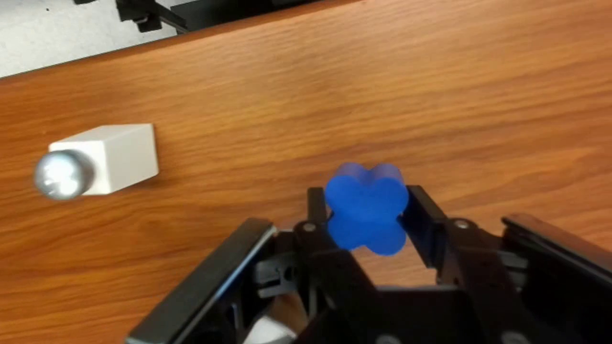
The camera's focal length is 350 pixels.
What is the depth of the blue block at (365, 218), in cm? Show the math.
Physical span ≈ 4.0 cm
Edge pixels: (365, 246), (367, 169)
Span in pixels = √((367 - 365)² + (246 - 169)²) = 77 px
Depth = focal length · physical span / span in pixels = 350 · 4.0 / 77 = 18.2 cm
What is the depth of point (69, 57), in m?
0.942
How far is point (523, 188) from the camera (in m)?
0.258
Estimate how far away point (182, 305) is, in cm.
8.8
